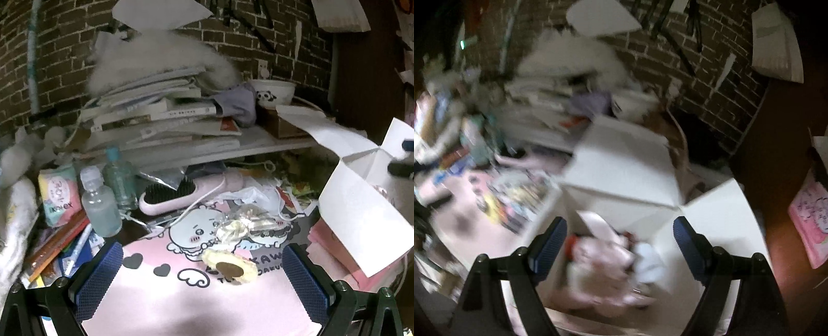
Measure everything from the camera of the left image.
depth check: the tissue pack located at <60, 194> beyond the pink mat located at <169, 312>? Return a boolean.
True
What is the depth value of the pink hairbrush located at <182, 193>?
30.2 centimeters.
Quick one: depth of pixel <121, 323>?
13.7 centimeters.
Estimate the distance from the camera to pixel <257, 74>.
62.4 centimeters.
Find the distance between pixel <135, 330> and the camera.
13.4 centimeters.
